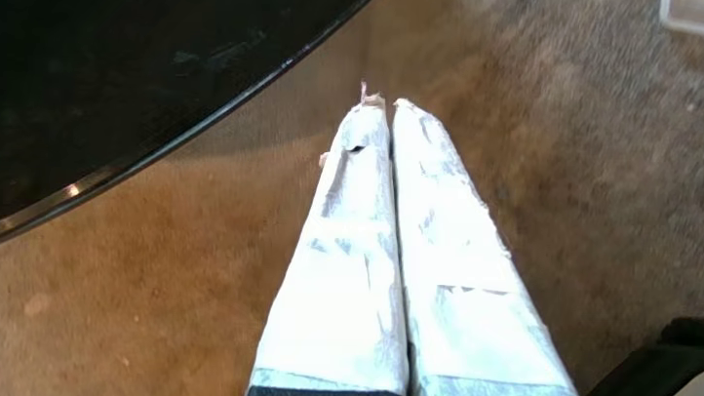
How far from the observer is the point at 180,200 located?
64.3 centimetres

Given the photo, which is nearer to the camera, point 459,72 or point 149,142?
point 149,142

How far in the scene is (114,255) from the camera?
637mm

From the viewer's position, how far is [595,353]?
0.646 m

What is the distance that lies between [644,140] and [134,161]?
0.586 m

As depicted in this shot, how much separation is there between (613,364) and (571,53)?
12.50 inches

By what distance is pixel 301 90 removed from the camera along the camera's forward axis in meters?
0.656

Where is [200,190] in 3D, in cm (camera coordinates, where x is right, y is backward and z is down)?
(-15.6, -64.4, -0.8)

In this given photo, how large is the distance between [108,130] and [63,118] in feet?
0.057

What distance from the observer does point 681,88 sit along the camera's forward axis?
0.664 m

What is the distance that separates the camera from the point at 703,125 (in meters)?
0.662

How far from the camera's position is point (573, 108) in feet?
2.168

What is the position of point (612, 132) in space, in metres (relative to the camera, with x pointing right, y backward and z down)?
(0.268, -0.660, -0.069)

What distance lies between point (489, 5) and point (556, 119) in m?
0.139

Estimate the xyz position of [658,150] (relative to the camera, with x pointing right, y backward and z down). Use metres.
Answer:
(0.314, -0.660, -0.049)

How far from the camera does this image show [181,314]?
63.4 cm

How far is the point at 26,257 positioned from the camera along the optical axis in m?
0.634

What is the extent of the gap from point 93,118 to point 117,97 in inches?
0.44

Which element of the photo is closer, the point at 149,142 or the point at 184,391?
the point at 149,142

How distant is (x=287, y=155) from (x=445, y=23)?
21.8 cm
